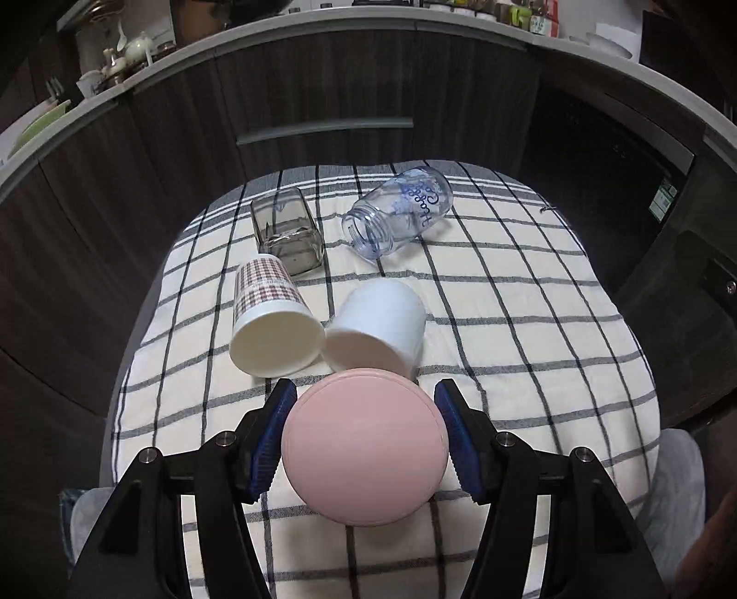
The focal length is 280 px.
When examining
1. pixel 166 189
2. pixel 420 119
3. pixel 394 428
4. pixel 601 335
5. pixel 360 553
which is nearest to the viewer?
pixel 394 428

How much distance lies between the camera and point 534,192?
394 mm

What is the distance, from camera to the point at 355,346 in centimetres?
18.9

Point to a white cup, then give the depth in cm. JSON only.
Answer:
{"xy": [382, 318], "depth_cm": 18.5}

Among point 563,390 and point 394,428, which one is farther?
point 563,390

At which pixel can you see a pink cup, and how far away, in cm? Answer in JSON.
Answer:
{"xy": [364, 444], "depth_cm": 8.4}

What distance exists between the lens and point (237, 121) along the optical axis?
0.71 m

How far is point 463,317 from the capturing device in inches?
10.20

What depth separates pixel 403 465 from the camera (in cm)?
8.1

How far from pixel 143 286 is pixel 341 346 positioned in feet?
3.37

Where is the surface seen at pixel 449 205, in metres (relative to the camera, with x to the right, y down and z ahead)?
(0.097, -0.124, 0.302)

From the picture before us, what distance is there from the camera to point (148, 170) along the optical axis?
2.458 ft

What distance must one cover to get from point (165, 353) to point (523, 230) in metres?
0.46

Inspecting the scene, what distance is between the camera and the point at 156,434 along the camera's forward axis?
191 millimetres

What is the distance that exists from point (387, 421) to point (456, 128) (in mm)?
991

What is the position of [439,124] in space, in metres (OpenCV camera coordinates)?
(0.245, -0.621, 0.762)

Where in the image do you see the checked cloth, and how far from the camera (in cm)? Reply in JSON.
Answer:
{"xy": [506, 322], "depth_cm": 25.3}

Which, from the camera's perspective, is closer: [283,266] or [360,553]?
[360,553]

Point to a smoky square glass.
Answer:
(288,235)

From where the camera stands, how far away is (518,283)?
281mm

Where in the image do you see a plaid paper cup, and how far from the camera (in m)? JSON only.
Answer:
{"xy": [269, 313], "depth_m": 0.180}

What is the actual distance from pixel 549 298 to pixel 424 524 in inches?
10.13
